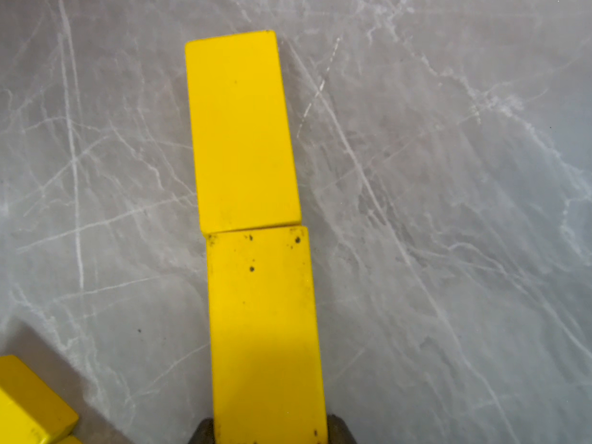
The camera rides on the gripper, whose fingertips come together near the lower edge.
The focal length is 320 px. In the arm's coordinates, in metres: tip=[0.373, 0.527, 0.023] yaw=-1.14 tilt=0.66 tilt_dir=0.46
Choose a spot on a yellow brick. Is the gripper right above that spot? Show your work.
Yellow brick: pixel (269, 398)
Going straight down, the gripper lands at: (276, 437)
Error right in the picture ≈ -0.001 m
Error up in the picture ≈ 0.012 m
Picture right, in the arm's axes = (cos(yaw), sin(yaw)) = (cos(-1.14), sin(-1.14)) = (0.418, -0.909)
Picture up, in the arm's axes = (-sin(yaw), cos(yaw)) = (0.909, 0.418)
Move = error right × picture right + error up × picture up = -0.001 × (0.418, -0.909) + 0.012 × (0.909, 0.418) = (0.010, 0.006) m
Target = tip + move = (0.373, 0.527) + (0.010, 0.006) = (0.383, 0.533) m
Length of the move = √(0.010² + 0.006²) = 0.012 m
Lined up (within 0.02 m)? 0.012 < 0.02, so yes
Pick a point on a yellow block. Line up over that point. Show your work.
Yellow block: pixel (240, 133)
Going straight down, the gripper lands at: (276, 437)
Error right in the picture ≈ -0.011 m
Error up in the picture ≈ 0.086 m
Picture right, in the arm's axes = (cos(yaw), sin(yaw)) = (cos(-1.14), sin(-1.14)) = (0.418, -0.909)
Picture up, in the arm's axes = (-sin(yaw), cos(yaw)) = (0.909, 0.418)
Move = error right × picture right + error up × picture up = -0.011 × (0.418, -0.909) + 0.086 × (0.909, 0.418) = (0.074, 0.046) m
Target = tip + move = (0.373, 0.527) + (0.074, 0.046) = (0.447, 0.573) m
Length of the move = √(0.074² + 0.046²) = 0.087 m
Lined up before moving (within 0.02 m)? 0.087 ≥ 0.02, so no
